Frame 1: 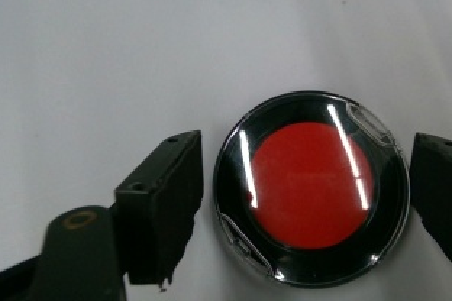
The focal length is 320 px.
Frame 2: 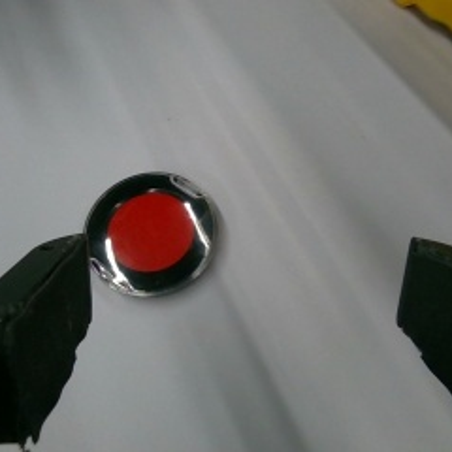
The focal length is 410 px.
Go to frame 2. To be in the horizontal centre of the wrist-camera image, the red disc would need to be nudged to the right.
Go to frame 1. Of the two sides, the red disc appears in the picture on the right.
